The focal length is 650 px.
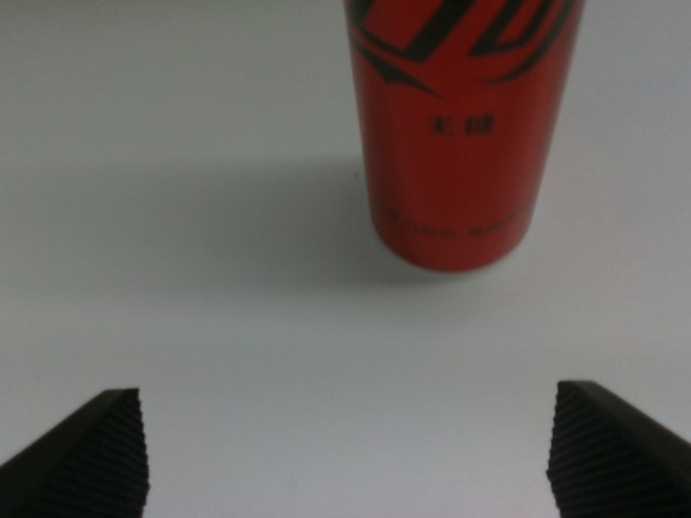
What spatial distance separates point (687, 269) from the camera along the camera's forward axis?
21.3 cm

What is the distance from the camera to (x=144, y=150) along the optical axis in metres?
0.262

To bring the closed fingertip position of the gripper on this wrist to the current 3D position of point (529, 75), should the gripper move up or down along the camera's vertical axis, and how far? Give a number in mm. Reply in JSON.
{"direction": "up", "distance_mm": 75}

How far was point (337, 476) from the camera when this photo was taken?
0.617 feet

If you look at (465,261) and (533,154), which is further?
(465,261)

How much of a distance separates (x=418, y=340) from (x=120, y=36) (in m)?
0.204

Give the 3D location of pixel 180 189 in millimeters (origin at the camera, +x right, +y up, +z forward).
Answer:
(-64, 27, 250)

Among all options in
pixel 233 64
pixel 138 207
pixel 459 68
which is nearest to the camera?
pixel 459 68

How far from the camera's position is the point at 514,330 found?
20.7 centimetres

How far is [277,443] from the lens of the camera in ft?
0.638

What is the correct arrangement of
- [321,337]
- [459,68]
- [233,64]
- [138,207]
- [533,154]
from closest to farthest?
[459,68], [533,154], [321,337], [138,207], [233,64]

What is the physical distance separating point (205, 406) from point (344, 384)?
45 mm

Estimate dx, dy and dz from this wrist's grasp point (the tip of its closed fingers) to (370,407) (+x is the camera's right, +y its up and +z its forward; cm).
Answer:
(0.5, -1.3, 7.9)

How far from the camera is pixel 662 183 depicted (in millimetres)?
230

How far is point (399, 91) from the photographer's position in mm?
157

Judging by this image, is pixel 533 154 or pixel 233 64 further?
pixel 233 64

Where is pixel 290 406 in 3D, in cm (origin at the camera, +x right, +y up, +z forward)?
(-1.7, -4.6, 20.1)

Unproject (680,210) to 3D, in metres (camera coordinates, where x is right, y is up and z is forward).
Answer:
(0.112, 0.016, 0.224)

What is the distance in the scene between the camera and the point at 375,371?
204 millimetres

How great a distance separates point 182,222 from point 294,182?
45mm

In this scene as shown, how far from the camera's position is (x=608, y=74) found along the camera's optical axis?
25.9cm

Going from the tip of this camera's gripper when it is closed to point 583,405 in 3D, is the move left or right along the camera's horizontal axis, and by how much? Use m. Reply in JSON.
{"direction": "right", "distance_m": 0.036}

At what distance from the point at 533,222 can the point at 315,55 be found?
121mm

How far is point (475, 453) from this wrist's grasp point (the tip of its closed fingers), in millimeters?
81

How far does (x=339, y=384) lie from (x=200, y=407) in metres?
0.044

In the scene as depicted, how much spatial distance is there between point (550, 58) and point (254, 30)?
0.574 ft

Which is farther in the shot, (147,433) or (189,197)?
(189,197)
